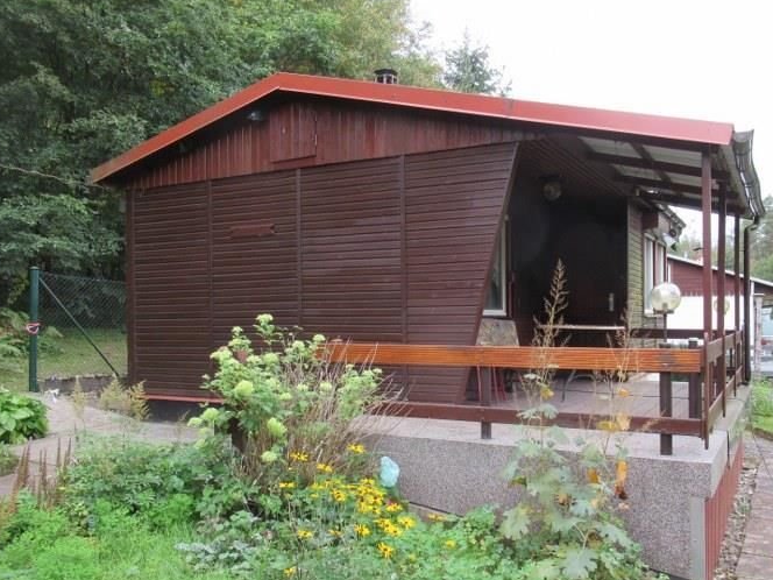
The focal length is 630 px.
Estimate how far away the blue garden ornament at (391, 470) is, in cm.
435.9
